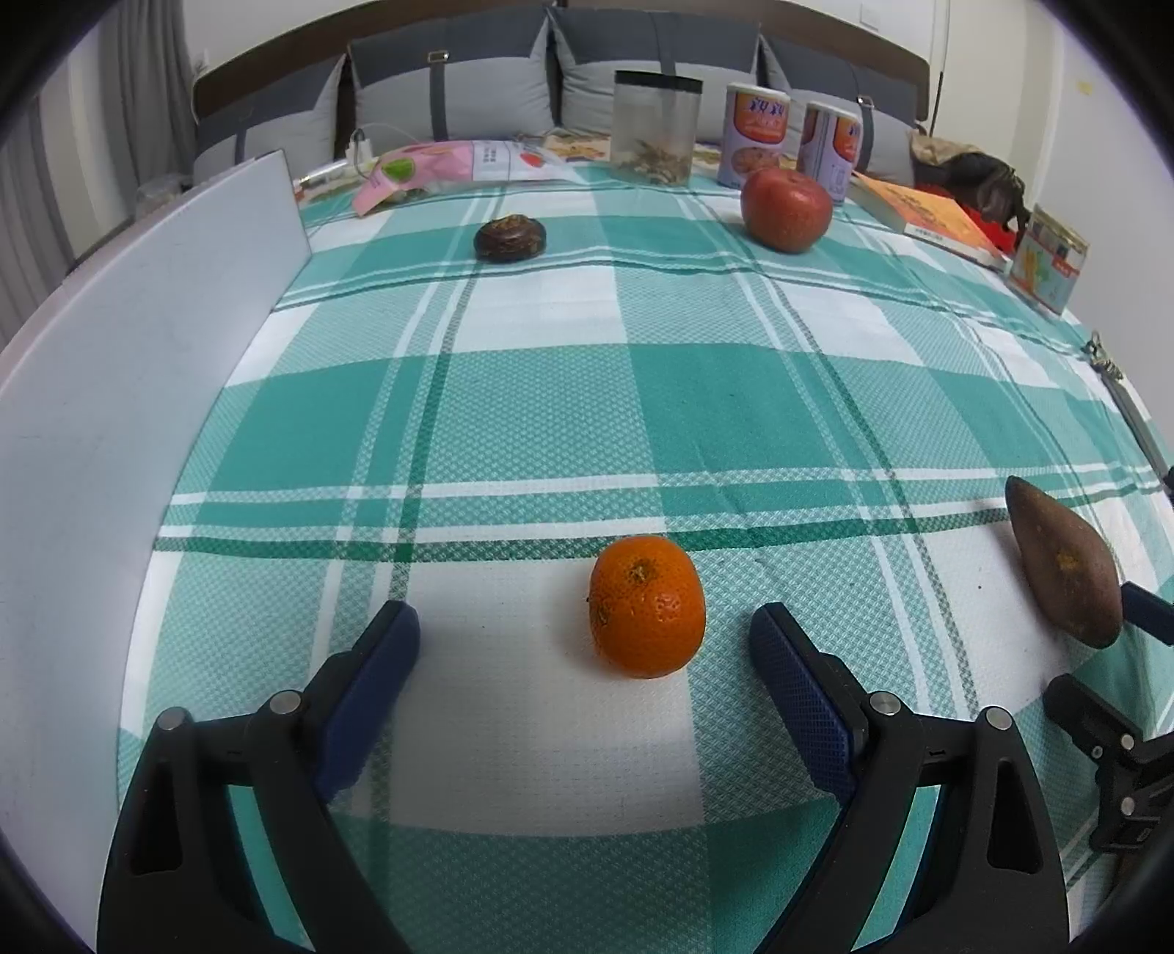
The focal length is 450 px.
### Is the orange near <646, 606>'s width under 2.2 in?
Yes.

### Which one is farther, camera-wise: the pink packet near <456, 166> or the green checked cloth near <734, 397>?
The pink packet.

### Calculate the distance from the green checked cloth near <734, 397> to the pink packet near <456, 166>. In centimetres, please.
34.8 cm.

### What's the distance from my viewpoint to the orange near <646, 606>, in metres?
0.088 m.

